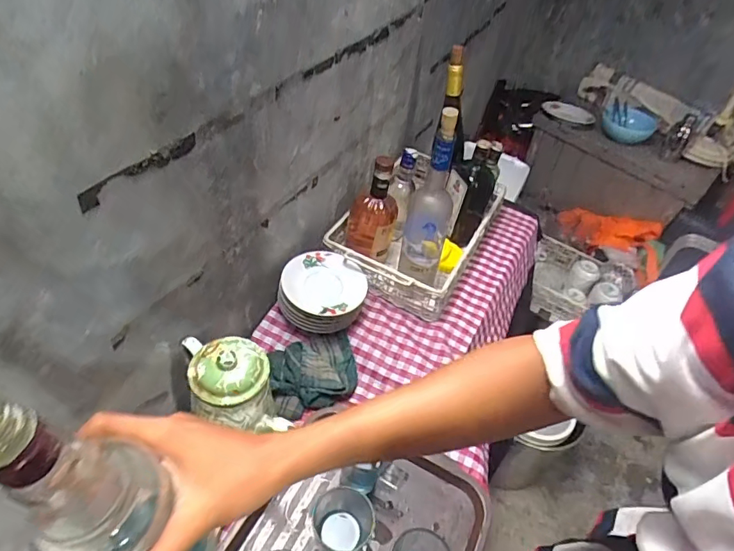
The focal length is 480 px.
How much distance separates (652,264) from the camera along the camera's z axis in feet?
5.385

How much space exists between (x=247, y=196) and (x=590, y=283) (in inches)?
46.37

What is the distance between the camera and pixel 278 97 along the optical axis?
62.0 cm

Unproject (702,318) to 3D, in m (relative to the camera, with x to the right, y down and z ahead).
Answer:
(0.190, 0.025, 0.273)

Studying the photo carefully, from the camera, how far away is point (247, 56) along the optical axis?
532mm

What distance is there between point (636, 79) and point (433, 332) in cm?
171.6

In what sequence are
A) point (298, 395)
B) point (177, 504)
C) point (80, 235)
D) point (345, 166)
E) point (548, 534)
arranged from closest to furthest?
point (177, 504) → point (80, 235) → point (298, 395) → point (345, 166) → point (548, 534)

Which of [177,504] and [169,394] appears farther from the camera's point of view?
[169,394]

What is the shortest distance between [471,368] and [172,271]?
0.394 metres

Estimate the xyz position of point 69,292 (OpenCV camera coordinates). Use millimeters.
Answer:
(-283, 16, 458)

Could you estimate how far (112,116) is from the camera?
16.64 inches

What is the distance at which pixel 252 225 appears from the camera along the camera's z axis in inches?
28.34

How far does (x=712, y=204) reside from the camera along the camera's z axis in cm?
167.9

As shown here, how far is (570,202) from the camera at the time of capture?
178.6 cm

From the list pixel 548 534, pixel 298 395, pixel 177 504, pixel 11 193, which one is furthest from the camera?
pixel 548 534

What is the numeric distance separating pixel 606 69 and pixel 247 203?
186.3 cm

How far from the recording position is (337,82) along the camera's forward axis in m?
0.739

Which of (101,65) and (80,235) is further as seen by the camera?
(80,235)

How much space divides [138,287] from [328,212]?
474mm

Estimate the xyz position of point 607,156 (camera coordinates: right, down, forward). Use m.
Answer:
(0.863, -0.429, 1.726)

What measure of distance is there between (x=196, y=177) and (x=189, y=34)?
0.507 feet

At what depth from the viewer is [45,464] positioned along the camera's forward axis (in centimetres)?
22.0

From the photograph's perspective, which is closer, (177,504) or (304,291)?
(177,504)
